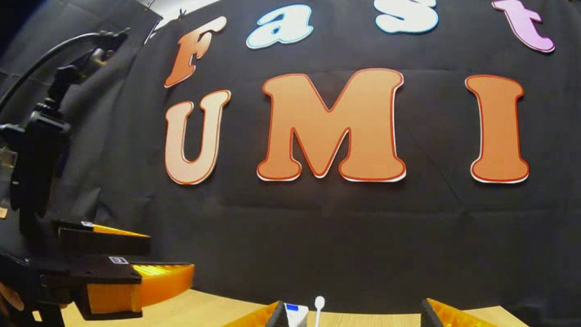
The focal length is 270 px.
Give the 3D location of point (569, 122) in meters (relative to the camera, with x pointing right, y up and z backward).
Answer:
(0.639, 0.149, -0.343)

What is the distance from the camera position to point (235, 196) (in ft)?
2.293

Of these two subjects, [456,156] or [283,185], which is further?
[283,185]

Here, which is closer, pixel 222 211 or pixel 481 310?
pixel 481 310

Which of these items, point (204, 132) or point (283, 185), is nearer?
point (283, 185)

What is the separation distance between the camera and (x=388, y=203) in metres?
0.527

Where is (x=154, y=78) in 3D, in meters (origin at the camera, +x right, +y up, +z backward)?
(-0.605, 0.421, -0.955)

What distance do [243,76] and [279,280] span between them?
0.653 meters

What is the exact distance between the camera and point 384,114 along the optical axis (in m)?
0.545

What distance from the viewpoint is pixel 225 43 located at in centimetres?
80.1

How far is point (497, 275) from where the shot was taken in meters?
0.401

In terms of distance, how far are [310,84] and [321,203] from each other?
33.4cm

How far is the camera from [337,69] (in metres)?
0.614

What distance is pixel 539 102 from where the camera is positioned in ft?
1.274

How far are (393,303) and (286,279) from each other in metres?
0.281

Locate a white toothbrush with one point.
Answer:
(319,307)

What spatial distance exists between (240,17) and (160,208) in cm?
80.8

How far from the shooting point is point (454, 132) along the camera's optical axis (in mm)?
478
